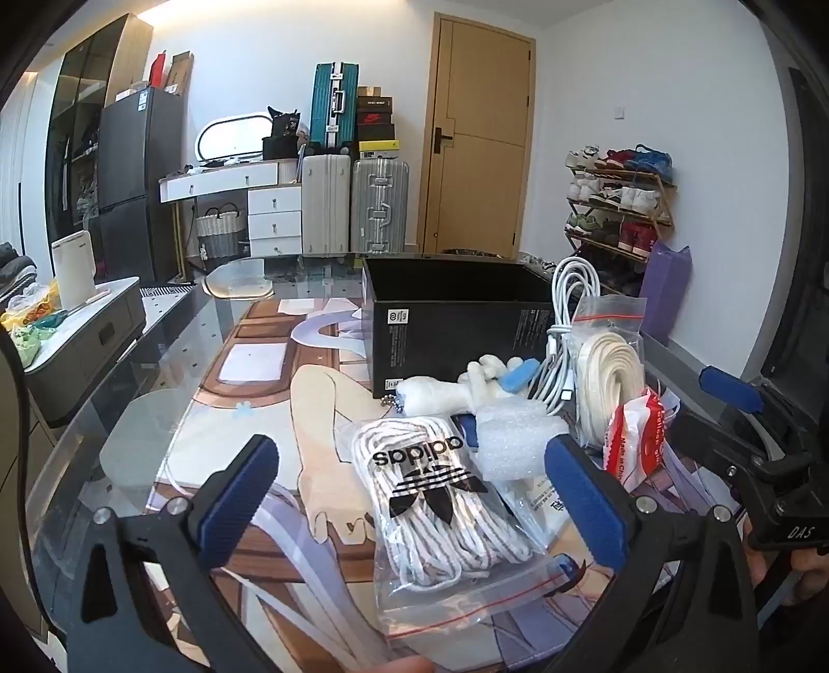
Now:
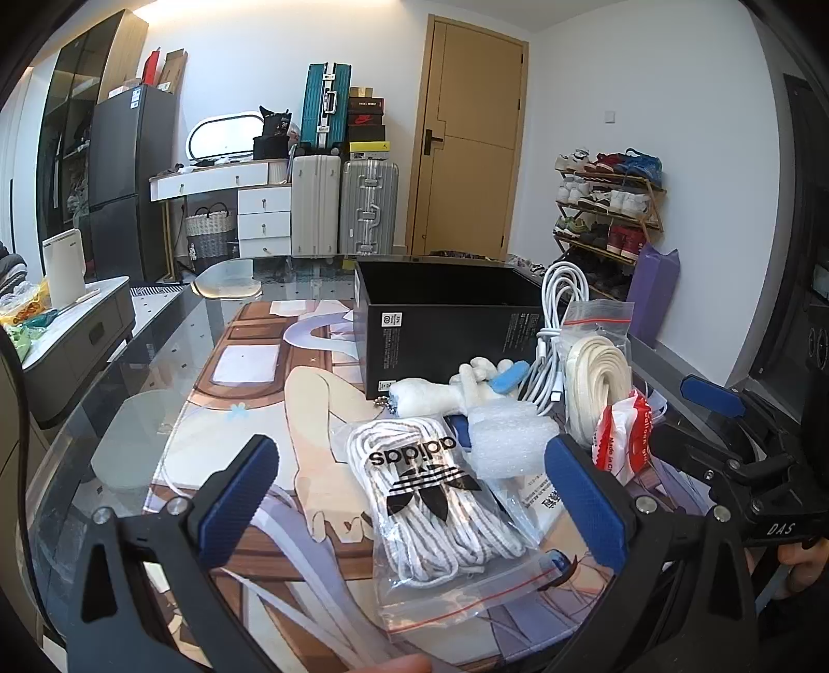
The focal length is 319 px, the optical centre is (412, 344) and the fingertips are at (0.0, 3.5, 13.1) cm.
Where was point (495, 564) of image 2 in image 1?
[500, 569]
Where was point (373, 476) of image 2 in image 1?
[377, 477]
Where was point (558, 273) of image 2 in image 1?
[568, 269]
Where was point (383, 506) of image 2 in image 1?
[386, 508]
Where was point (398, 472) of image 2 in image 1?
[402, 473]
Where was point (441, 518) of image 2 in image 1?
[445, 521]
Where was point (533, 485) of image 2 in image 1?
[542, 487]
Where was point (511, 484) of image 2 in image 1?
[519, 486]
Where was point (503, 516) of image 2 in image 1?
[511, 519]
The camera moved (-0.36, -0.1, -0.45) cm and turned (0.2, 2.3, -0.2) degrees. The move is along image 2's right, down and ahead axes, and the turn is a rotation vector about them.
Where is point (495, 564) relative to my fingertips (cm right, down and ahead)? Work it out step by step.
Same point in image 1: (500, 569)
Lens distortion: too large to triangulate
Estimated depth: about 11.4 cm
Right of the camera: about 3.7 cm
Down from the camera: about 9.8 cm
From the fingertips = (right, down, depth) - fingertips = (3.7, 9.8, 11.4) - (0.0, 3.5, 13.1) = (3.7, 6.3, -1.7) cm
Between the fingers? no
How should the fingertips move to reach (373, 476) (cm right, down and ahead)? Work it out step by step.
Same point in image 1: (377, 477)
Lens distortion: small
Without the rotation = (377, 477) rotated by (-0.2, -2.3, 0.2) degrees = (363, 479)
Shift in x = 363 - 373 = -10 px
Pixels from centre = 363 - 412 = -49 px
Depth = (focal length * move right - pixels from centre * move ahead) / shift = (319 * (-0.36) - (-49) * (-0.45)) / (-10) = (-114.84 - 22.05) / (-10) = -136.89 / (-10) = 13.7 cm
Right of the camera: about -1.8 cm
Down from the camera: about 6.1 cm
From the fingertips = (right, down, depth) - fingertips = (-1.8, 6.1, 13.7) - (0.0, 3.5, 13.1) = (-1.8, 2.6, 0.6) cm
Between the fingers? no
